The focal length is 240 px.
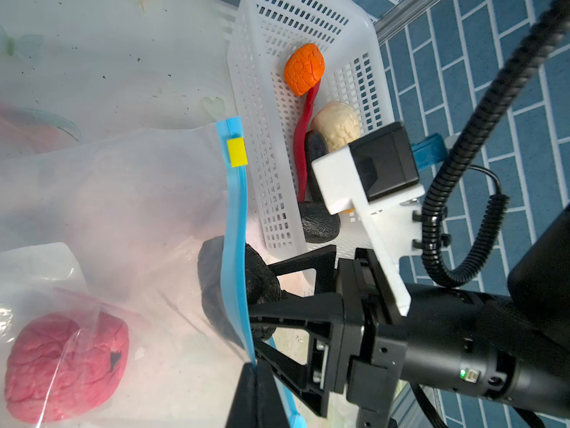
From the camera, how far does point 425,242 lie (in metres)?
0.140

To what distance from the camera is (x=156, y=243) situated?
0.242 m

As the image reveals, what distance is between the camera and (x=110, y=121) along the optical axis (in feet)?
0.764

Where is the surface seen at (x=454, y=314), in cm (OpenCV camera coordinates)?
(9.2, 5.2, 14.1)

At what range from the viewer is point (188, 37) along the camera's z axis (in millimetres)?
311

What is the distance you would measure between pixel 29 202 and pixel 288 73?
1.139 ft

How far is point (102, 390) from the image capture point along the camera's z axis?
152mm

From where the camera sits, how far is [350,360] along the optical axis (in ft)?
0.403

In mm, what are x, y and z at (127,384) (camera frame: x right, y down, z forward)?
(-153, 154, 203)

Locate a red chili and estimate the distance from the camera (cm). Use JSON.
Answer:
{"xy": [302, 129], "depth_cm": 37.2}

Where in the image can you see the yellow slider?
(237, 151)

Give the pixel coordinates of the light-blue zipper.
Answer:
[236, 222]

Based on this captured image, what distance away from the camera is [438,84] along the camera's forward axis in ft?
1.809

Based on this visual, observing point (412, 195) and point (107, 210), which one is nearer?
point (412, 195)

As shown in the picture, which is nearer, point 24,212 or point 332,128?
point 24,212

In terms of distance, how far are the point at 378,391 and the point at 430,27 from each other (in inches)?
25.55

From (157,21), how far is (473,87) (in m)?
0.550

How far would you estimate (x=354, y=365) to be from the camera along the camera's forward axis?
11.9cm

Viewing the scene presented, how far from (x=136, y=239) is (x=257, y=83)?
205 millimetres

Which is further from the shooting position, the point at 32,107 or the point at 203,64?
the point at 203,64
